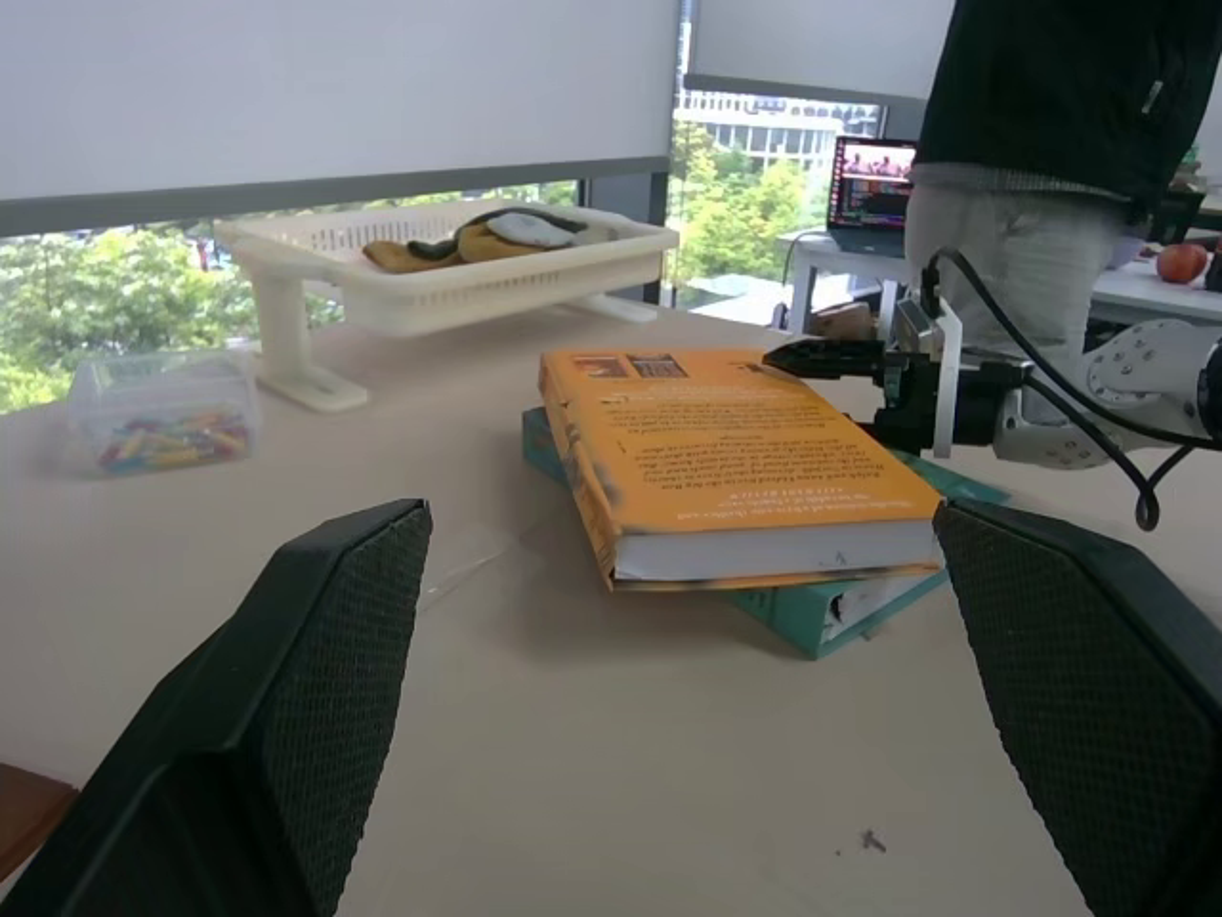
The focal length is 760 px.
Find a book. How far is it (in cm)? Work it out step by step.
Position in the image: (715, 476)
Endpoints: (565, 471), (905, 466)
Size in the image = √((905 − 565)² + (471 − 466)²) = 340 px
Real size ≈ 16.5 cm
Distance from the camera = focal length × real size ÷ size in the image = 760 × 16.5 ÷ 340 = 36.9 cm
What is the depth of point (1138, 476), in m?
0.37
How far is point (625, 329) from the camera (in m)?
0.73
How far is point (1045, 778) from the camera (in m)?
0.08
